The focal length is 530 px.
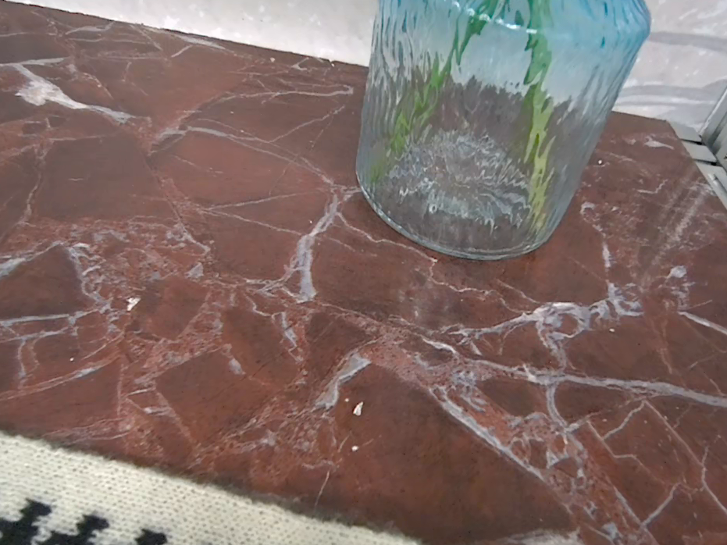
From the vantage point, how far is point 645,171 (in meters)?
0.36

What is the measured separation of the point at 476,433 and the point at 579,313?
92 mm

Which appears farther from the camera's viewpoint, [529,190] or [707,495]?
[529,190]

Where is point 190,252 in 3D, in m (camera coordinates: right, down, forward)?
(-0.079, -0.008, 0.250)

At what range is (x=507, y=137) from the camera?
0.22m

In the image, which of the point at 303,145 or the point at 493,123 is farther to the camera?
the point at 303,145

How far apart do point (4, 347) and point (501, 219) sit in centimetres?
21.1

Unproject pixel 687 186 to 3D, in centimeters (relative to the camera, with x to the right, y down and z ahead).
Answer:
(22.8, -5.6, 35.4)

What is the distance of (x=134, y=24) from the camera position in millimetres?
390

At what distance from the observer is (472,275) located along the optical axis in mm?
264

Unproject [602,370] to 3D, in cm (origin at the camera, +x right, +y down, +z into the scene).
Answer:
(11.1, 4.2, 23.4)

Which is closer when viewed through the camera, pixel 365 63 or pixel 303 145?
pixel 303 145

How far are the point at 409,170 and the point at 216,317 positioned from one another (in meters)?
0.11

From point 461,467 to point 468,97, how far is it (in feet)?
0.46

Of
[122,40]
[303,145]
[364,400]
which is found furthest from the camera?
[122,40]

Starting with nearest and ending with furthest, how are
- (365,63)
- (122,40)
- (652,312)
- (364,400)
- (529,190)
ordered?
1. (364,400)
2. (529,190)
3. (652,312)
4. (122,40)
5. (365,63)

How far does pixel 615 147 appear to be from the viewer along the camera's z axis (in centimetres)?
37.7

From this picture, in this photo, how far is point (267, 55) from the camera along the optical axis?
1.277 feet

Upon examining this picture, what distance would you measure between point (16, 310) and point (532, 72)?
0.722 ft

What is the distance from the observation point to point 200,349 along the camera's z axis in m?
0.22

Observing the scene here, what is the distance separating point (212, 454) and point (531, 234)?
0.582 feet

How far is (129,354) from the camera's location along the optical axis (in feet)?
0.69

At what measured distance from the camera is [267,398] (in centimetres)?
20.4
